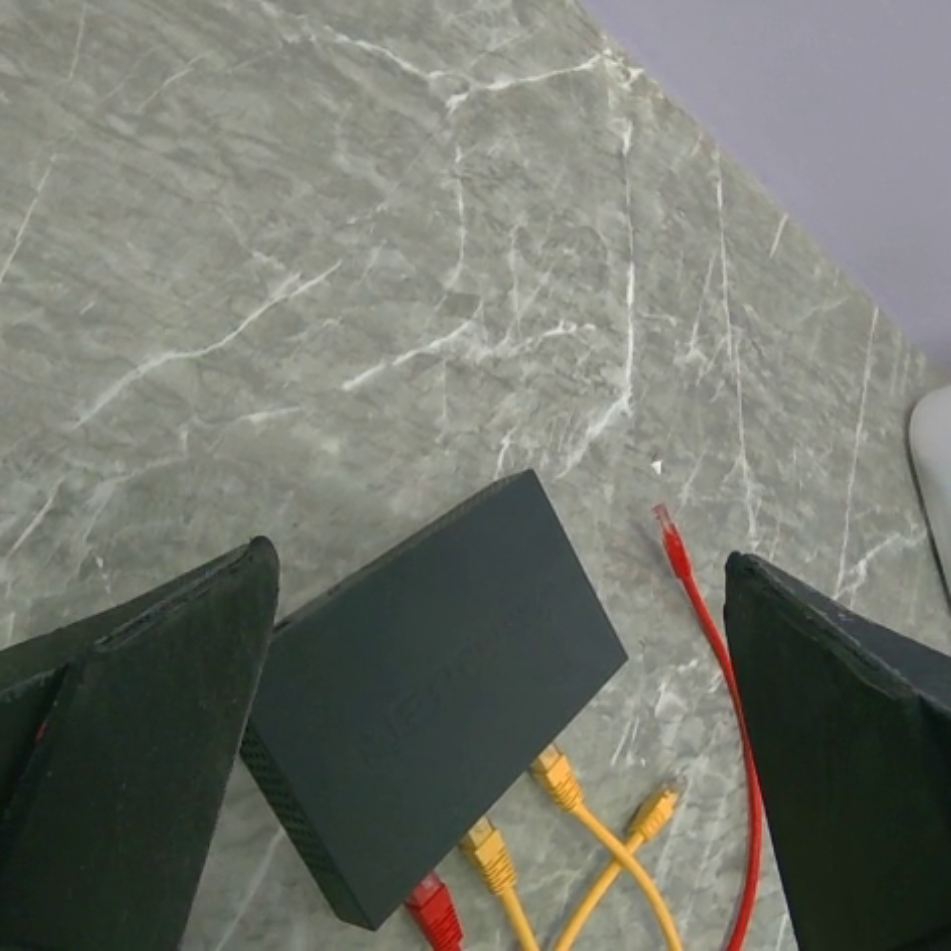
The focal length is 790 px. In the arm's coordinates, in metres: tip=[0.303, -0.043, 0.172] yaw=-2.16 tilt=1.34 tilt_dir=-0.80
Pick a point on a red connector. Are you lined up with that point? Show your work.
Red connector: at (432, 905)
Going straight down, the gripper lands at: (193, 655)
Offset right in the picture: about 0.091 m
Offset up in the picture: about -0.079 m
Picture right, in the arm's axes = (cos(yaw), sin(yaw)) = (cos(-2.16), sin(-2.16)) = (-0.556, -0.831)
Picture up, in the arm's axes = (-sin(yaw), cos(yaw)) = (0.831, -0.556)
Move = offset right * picture right + offset up * picture up = 0.091 * (-0.556, -0.831) + (-0.079) * (0.831, -0.556) = (-0.116, -0.032) m
Goal = tip + move = (0.303, -0.043) + (-0.116, -0.032) = (0.187, -0.075) m
Distance to move = sqrt((-0.116)^2 + (-0.032)^2) = 0.120 m
Lined up (within 0.02 m)? 0.120 >= 0.02, so no
